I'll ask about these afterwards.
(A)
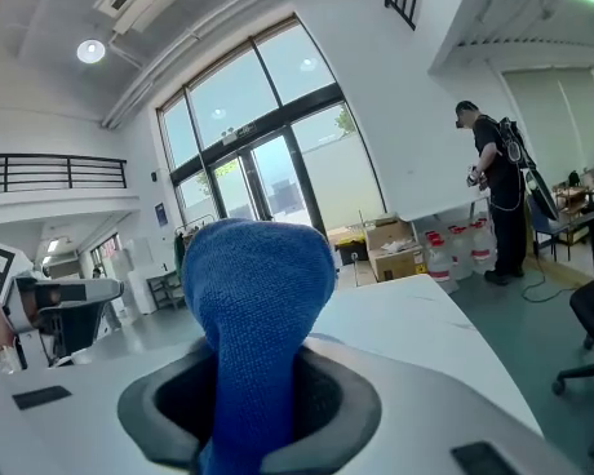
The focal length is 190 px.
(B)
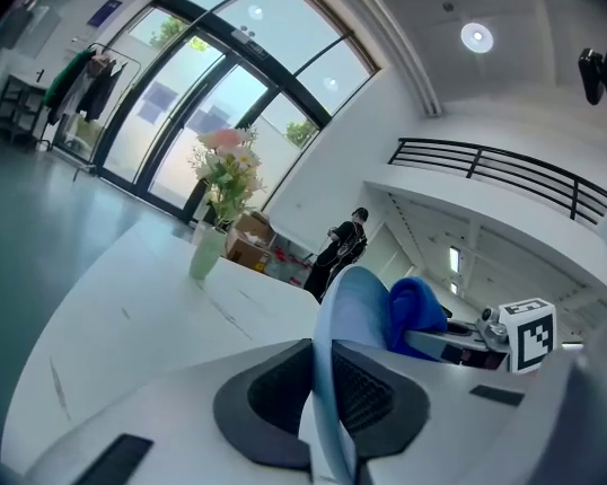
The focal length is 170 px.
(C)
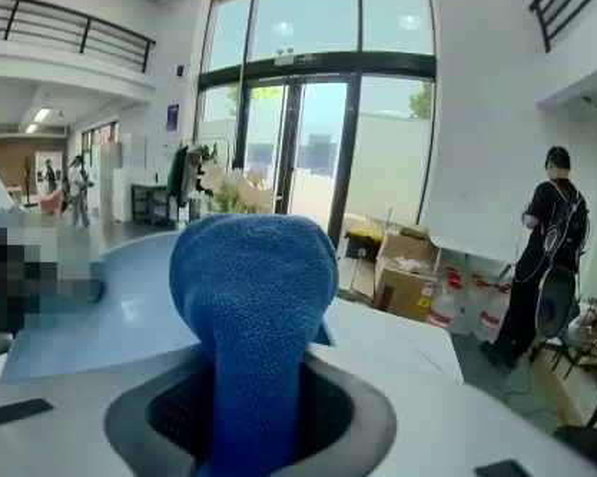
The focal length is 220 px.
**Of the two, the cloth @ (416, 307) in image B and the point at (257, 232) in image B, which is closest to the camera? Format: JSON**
{"estimate": "cloth @ (416, 307) in image B"}

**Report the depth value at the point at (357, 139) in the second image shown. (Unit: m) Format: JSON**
{"estimate_m": 2.67}

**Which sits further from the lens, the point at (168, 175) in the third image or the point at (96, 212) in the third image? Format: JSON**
{"estimate": "point at (96, 212) in the third image"}

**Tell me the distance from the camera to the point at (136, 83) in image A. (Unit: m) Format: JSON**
{"estimate_m": 2.43}

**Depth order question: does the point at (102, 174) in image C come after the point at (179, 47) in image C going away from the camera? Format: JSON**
{"estimate": true}

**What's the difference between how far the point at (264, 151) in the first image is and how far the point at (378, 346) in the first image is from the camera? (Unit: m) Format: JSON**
{"estimate_m": 2.61}

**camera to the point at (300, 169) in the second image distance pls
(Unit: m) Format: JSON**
{"estimate_m": 2.52}

